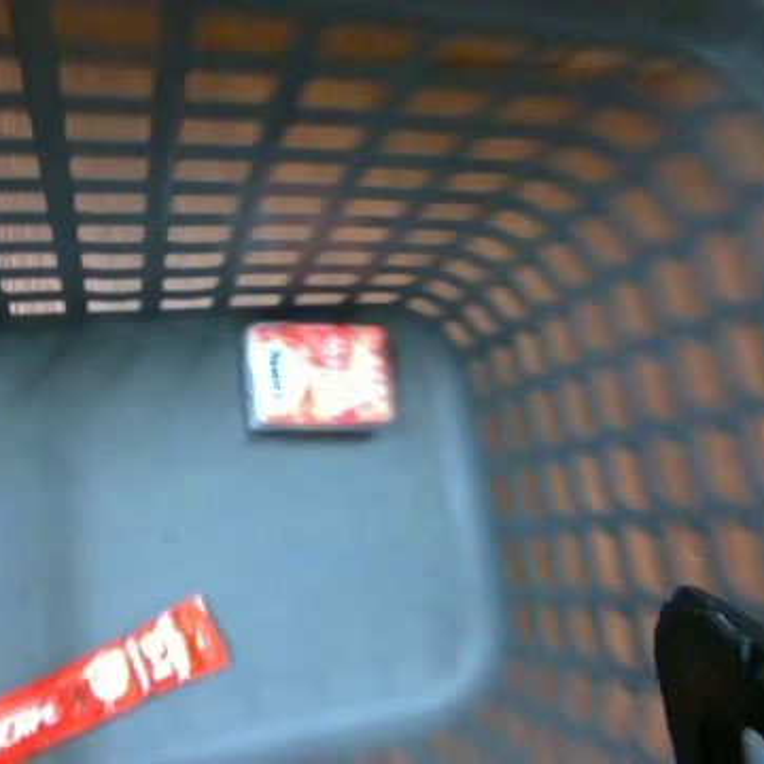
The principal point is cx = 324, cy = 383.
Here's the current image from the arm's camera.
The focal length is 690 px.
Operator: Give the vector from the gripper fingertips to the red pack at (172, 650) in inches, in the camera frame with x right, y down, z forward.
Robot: (-2.9, 3.8, 9.4)
